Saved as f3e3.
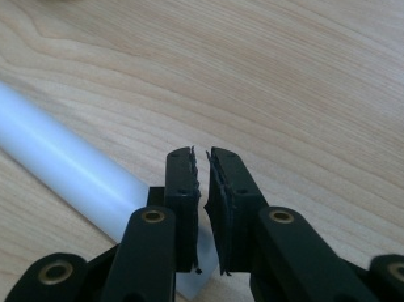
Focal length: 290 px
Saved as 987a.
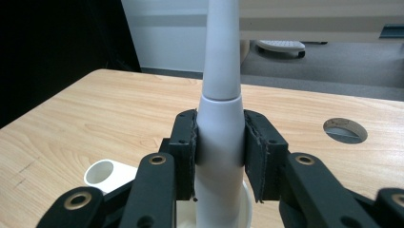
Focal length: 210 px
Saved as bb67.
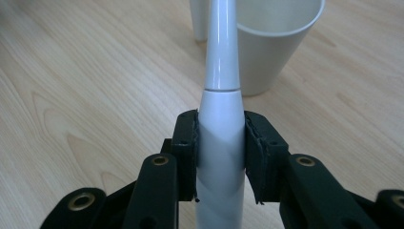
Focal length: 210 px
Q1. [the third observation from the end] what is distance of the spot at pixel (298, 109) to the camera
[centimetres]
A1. 15.5

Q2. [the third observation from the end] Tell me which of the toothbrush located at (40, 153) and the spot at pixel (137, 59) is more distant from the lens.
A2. spot at pixel (137, 59)

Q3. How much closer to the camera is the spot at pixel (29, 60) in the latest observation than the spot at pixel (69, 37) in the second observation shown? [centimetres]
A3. 98.7

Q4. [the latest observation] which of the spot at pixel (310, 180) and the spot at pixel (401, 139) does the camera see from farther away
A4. spot at pixel (401, 139)

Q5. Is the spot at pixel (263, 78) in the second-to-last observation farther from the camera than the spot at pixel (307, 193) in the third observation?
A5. Yep.

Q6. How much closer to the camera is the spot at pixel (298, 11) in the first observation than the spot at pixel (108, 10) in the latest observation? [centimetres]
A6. 8.7

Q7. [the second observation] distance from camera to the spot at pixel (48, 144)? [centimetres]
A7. 32.8

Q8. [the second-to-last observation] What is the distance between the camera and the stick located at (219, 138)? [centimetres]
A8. 8.6

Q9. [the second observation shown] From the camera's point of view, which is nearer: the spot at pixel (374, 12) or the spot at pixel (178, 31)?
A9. spot at pixel (374, 12)

